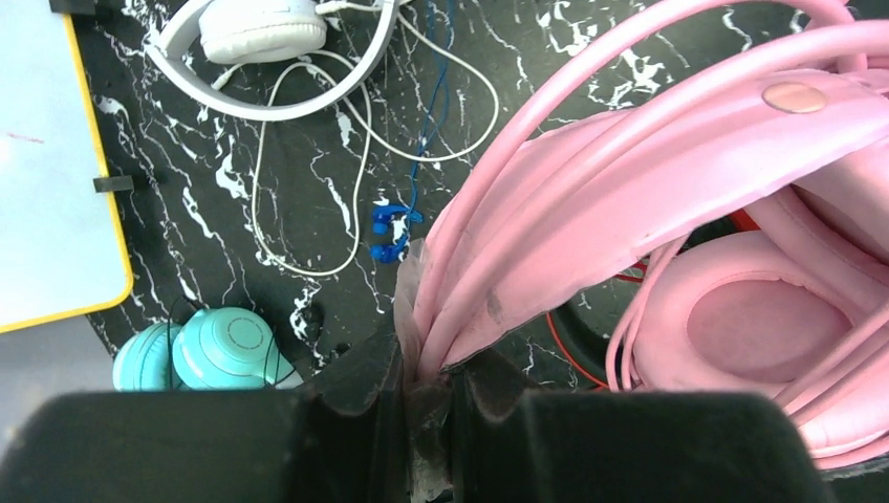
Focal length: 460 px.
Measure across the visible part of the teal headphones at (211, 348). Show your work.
Physical size ≈ 14.7 cm
Opposite edges: (120, 351), (277, 346)
Size in pixels = √((277 − 120)² + (351 − 346)²) = 157 px
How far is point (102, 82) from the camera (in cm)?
42.0
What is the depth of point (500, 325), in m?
0.093
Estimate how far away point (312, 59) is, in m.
0.368
